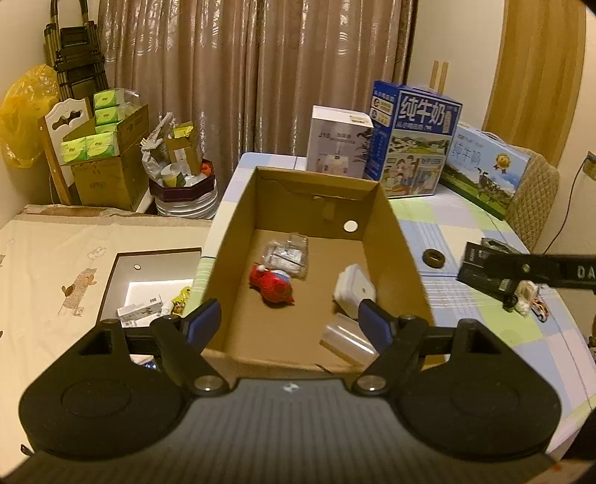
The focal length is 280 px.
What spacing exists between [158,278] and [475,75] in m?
1.24

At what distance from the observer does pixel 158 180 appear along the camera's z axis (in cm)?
105.3

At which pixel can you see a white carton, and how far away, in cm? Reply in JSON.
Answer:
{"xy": [339, 142], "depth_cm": 57.4}

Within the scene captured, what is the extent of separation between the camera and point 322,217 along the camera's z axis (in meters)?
0.49

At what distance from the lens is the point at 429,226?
1.953 ft

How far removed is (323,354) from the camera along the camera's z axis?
332mm

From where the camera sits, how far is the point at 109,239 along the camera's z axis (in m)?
0.85

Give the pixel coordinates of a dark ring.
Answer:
(433, 257)

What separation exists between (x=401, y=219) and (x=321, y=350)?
1.268 ft

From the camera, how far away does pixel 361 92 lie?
1406mm

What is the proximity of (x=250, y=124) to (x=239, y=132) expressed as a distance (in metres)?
0.09

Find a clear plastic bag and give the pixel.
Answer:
(287, 255)

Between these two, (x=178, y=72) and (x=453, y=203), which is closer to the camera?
(x=453, y=203)

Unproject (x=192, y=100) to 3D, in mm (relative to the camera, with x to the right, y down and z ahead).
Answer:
(-599, -820, 1472)

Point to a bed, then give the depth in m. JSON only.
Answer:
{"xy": [56, 276], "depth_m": 0.682}

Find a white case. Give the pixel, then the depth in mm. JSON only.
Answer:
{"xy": [354, 289], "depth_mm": 355}

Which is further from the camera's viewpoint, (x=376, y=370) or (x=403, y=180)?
(x=403, y=180)

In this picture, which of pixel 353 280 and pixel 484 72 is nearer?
pixel 353 280

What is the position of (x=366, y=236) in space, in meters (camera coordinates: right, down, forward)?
(0.136, 0.002, 0.488)

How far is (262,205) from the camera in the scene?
1.606 feet

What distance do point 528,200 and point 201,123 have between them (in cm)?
175.1

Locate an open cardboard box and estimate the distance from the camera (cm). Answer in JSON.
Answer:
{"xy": [387, 223], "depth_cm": 38.7}

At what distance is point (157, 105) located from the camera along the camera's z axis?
4.739 ft
